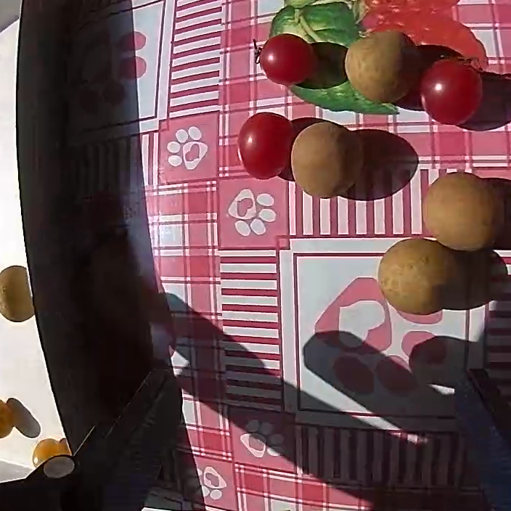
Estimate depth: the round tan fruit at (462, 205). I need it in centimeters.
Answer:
12.9 centimeters
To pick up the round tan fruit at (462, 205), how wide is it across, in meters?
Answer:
0.025 meters
